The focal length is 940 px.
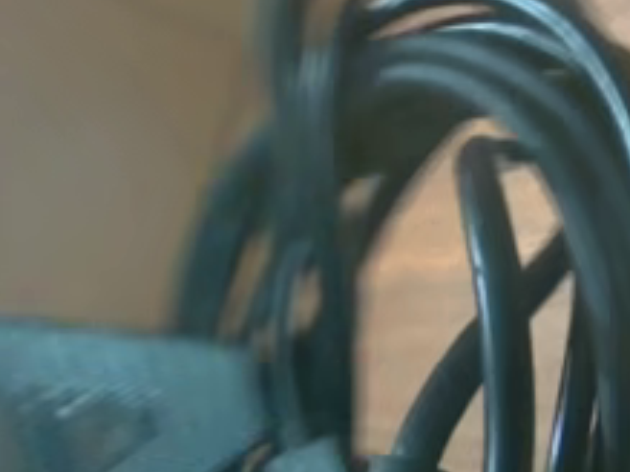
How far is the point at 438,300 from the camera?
0.435 metres

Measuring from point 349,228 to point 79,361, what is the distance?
1.63 inches

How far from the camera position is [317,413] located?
0.123 meters

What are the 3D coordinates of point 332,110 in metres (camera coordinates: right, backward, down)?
(0.003, -0.131, -0.017)

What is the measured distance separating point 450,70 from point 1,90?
2.614 ft

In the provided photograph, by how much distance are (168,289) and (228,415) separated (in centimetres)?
75.5

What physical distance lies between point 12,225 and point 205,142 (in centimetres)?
19.2

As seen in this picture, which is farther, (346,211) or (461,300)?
(461,300)

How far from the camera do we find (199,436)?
0.129 m

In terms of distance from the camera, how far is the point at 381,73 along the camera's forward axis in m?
0.131

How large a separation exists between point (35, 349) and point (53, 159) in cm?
76.2

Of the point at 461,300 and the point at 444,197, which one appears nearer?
the point at 461,300

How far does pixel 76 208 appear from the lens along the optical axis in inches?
33.88

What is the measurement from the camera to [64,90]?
2.866 ft

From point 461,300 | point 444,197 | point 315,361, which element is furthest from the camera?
point 444,197

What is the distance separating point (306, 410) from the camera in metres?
0.125

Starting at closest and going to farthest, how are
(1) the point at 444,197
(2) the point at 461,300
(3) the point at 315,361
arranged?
(3) the point at 315,361, (2) the point at 461,300, (1) the point at 444,197

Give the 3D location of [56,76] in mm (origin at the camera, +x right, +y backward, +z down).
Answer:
(-231, -873, -141)

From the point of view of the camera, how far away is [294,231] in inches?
5.10

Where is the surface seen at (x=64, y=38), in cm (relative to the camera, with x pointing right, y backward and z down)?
(-22.5, -88.1, -17.6)

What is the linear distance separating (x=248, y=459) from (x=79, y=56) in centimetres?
80.3

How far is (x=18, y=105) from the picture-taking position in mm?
859
